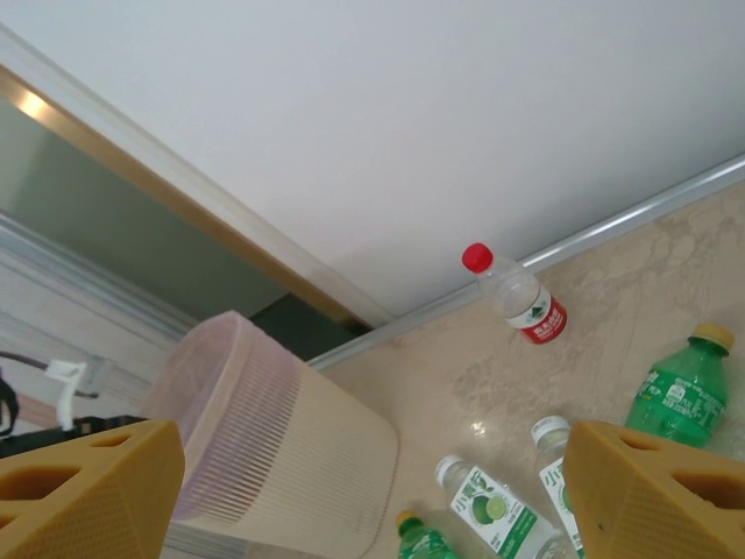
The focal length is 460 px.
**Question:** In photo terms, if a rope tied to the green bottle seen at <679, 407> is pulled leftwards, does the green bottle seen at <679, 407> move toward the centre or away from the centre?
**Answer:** toward the centre

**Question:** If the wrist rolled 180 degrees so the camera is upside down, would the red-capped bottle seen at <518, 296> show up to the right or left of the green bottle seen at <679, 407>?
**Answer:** right

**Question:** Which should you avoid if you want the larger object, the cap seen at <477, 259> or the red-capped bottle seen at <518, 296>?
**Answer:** the cap

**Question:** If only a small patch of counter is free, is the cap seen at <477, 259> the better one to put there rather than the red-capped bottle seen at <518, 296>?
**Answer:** yes

